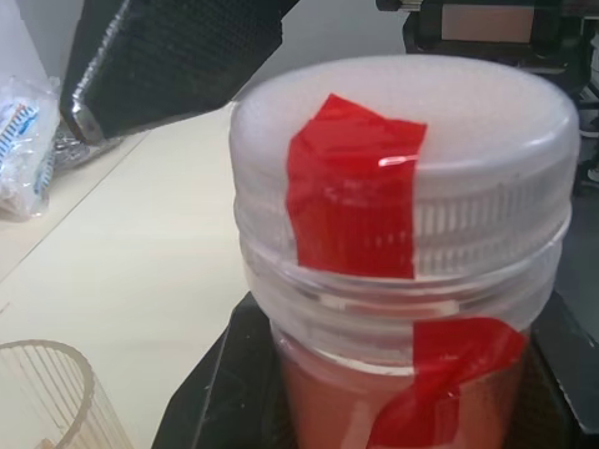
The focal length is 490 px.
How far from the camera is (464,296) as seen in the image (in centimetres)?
5.1

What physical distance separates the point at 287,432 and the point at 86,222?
41.4 centimetres

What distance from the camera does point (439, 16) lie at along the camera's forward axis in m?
0.107

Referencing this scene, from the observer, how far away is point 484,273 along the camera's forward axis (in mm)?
51

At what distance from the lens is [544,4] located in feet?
0.312

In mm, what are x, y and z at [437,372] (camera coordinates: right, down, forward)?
(15, 16, 53)

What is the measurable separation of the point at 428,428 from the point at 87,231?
415 mm

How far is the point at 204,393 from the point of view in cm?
6.0

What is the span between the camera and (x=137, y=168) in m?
0.514

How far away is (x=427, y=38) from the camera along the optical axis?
113 mm

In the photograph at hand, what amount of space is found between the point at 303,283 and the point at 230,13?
0.145 feet

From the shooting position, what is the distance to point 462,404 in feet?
0.185

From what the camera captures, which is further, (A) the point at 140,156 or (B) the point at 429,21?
(A) the point at 140,156

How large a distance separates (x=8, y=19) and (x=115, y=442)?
85.8 cm

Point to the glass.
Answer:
(16, 447)

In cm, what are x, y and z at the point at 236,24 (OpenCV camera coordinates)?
(-1.0, -3.0, 7.6)

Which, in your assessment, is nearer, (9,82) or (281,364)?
(281,364)

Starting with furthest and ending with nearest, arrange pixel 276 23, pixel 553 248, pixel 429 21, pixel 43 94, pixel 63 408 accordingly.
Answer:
pixel 43 94 → pixel 63 408 → pixel 429 21 → pixel 276 23 → pixel 553 248
